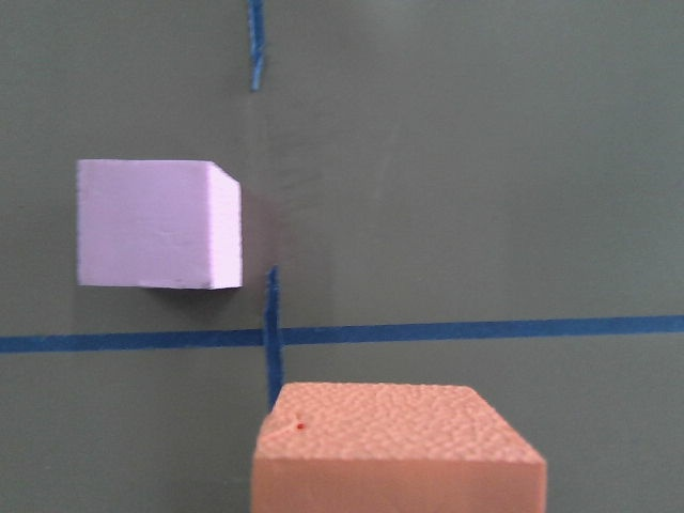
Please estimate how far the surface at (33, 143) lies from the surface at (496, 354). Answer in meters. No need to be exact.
0.26 m or so.

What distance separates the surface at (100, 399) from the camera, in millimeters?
It's roughly 260 mm from the lens.

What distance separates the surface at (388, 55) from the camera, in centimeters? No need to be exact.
26 cm, roughly.

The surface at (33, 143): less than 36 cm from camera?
Yes.

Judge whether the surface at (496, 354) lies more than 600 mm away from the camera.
No.

